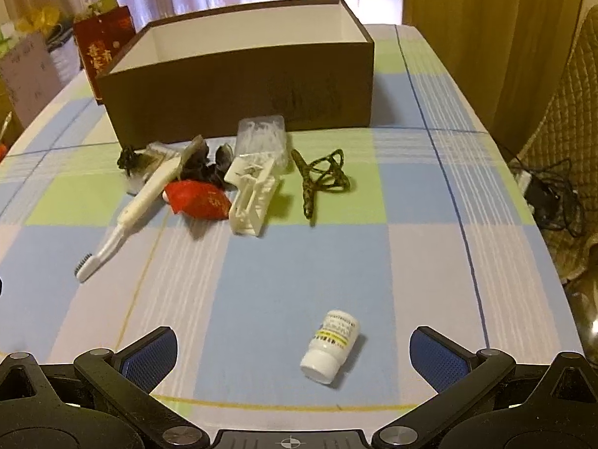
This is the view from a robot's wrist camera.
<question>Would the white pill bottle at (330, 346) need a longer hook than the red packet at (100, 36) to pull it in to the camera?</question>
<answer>no</answer>
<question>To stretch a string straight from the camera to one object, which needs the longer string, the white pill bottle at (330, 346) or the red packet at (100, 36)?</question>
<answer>the red packet</answer>
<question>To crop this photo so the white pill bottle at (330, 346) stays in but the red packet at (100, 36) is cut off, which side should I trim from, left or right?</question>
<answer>left</answer>
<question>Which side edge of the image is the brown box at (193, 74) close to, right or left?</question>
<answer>left</answer>
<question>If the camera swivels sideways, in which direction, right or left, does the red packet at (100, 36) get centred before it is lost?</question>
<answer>left</answer>
